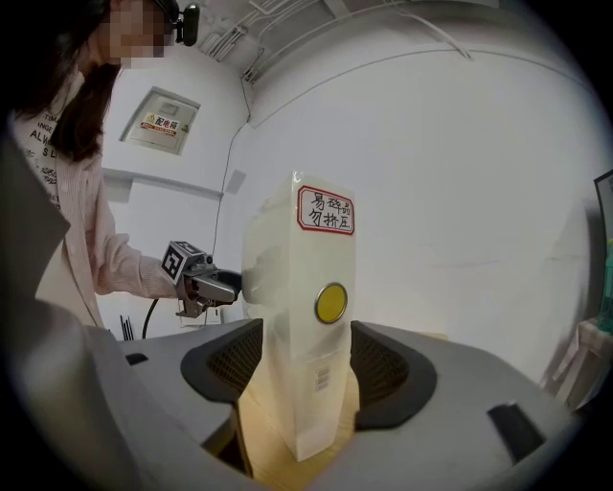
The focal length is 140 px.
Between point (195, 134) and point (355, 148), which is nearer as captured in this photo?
point (355, 148)

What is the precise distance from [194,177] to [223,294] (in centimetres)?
104.3

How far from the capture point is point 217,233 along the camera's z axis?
98.5cm

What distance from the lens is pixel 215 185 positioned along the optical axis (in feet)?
3.008

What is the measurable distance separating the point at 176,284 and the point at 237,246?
822 millimetres

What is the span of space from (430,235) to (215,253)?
1.236 metres

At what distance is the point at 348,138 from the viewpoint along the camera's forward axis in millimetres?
569

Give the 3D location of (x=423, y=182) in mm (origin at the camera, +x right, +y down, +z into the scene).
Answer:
(413, -230, 408)

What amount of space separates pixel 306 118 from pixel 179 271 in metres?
0.993

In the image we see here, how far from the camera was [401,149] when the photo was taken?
1.453ft

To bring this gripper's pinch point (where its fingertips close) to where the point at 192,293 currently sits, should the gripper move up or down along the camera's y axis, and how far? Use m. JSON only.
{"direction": "down", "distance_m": 0.035}

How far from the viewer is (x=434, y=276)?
0.386 metres

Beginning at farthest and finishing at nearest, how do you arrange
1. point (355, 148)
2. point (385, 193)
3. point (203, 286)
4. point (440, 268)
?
point (355, 148)
point (385, 193)
point (440, 268)
point (203, 286)

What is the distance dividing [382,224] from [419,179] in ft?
0.711

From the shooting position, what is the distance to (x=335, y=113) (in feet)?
1.975

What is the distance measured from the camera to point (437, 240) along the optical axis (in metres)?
0.386

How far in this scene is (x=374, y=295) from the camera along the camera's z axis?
499mm

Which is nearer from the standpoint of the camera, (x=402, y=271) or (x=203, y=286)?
(x=203, y=286)

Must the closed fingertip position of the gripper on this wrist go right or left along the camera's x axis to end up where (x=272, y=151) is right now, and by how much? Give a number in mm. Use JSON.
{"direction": "left", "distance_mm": 228}

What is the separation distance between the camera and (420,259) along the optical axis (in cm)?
41.5

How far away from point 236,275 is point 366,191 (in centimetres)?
53.7

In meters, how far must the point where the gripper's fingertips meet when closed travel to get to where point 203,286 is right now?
0.200

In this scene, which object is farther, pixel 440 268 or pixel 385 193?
pixel 385 193

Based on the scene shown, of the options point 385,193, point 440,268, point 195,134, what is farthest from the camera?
point 195,134

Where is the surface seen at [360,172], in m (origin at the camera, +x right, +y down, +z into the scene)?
(0.220, -0.313, 0.542)

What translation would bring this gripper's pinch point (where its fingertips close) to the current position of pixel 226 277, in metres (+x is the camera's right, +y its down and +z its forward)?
(-0.175, 0.015, 0.191)

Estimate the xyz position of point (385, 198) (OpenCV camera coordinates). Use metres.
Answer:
(0.291, -0.181, 0.488)
